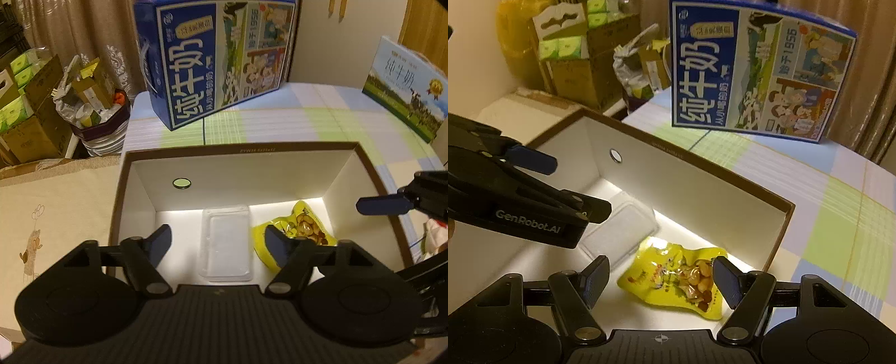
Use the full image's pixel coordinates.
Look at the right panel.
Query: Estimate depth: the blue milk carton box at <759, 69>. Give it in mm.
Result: That's 326 millimeters.
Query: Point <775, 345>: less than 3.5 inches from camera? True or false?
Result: True.
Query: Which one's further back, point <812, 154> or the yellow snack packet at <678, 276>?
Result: Point <812, 154> is further away.
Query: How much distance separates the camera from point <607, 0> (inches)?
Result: 38.2 inches from the camera.
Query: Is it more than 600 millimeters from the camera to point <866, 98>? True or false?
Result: True.
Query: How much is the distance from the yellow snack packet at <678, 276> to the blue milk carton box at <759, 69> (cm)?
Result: That's roughly 29.9 centimeters.
